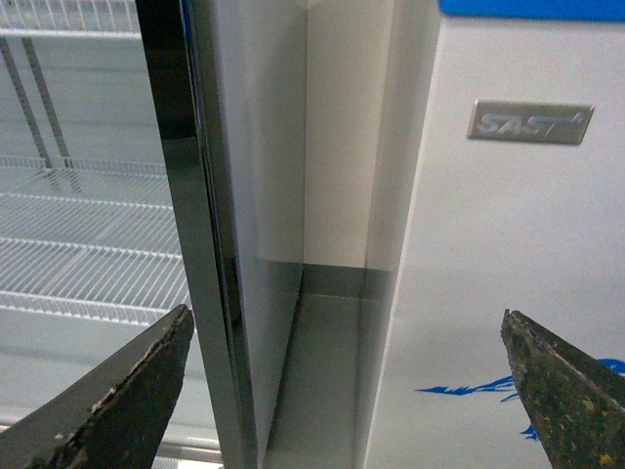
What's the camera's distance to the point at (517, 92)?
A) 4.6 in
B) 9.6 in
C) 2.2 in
B
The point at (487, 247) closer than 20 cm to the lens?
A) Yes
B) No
B
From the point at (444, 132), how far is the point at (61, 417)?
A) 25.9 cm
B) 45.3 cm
A
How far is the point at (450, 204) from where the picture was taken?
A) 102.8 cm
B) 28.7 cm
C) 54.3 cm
B
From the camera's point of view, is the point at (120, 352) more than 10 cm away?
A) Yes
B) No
B
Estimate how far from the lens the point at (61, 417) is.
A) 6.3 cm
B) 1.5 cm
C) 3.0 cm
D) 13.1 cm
A
